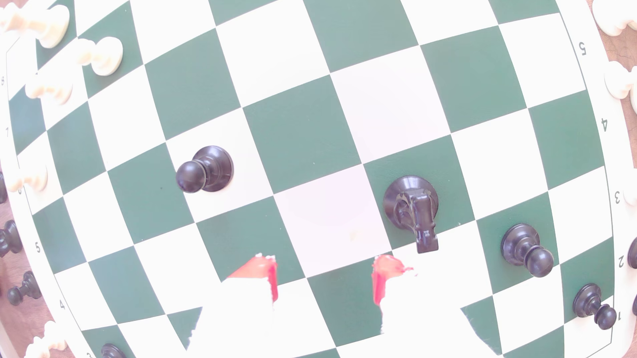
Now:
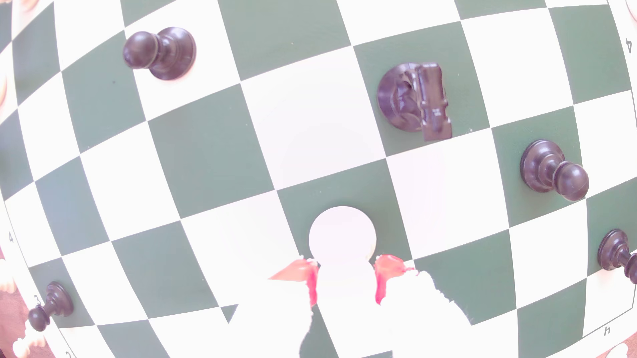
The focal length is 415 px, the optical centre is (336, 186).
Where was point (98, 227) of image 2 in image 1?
[154, 303]
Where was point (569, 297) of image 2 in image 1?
[547, 343]
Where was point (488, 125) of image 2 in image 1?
[473, 218]
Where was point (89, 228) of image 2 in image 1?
[145, 303]
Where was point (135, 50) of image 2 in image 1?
[188, 181]
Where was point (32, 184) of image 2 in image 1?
[85, 264]
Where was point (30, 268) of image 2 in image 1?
[83, 331]
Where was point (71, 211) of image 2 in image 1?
[127, 289]
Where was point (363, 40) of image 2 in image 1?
[370, 158]
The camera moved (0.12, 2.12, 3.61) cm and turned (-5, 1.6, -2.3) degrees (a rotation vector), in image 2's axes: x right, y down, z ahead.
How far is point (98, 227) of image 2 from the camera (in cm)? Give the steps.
Same point in image 1: (154, 303)
Lens distortion: too large to triangulate
Depth ≈ 13.9 cm
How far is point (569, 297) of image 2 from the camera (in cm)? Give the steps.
Same point in image 1: (547, 343)
Lens distortion: too large to triangulate
Depth ≈ 14.3 cm
